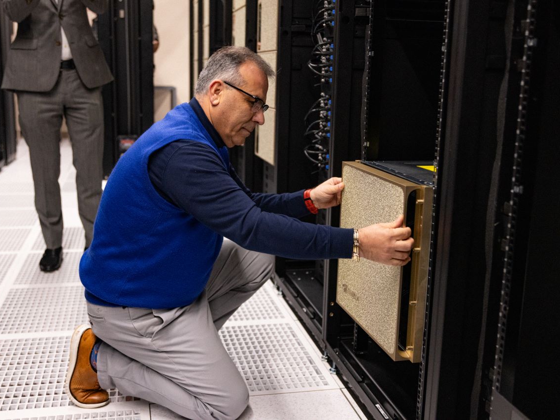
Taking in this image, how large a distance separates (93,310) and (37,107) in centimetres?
158

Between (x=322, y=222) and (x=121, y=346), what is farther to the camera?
(x=322, y=222)

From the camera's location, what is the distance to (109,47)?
541 cm

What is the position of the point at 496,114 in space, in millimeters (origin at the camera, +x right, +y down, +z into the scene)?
(462, -204, 1240)

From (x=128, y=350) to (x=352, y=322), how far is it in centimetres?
88

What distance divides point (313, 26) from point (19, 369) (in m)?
1.91

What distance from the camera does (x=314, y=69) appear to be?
2.72 meters

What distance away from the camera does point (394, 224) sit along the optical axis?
4.84ft

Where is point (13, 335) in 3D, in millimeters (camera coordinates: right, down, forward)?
(-1094, 516, 2377)

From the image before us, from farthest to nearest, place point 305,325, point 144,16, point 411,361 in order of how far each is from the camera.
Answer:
point 144,16
point 305,325
point 411,361

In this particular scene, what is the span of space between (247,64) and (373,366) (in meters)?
1.13

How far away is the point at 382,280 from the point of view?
1.61 meters

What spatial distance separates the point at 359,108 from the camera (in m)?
2.02

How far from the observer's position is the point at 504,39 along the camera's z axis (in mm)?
1199

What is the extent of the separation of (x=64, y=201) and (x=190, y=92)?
6.79 feet

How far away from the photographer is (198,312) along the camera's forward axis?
191 centimetres

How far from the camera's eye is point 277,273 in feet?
10.0

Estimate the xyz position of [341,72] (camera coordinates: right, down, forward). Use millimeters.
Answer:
(207, -463, 1957)

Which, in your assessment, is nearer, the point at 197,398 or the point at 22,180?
the point at 197,398

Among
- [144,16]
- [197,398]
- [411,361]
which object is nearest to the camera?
[411,361]

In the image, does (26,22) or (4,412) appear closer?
(4,412)

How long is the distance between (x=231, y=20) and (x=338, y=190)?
2.31 m

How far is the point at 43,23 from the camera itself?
9.82ft
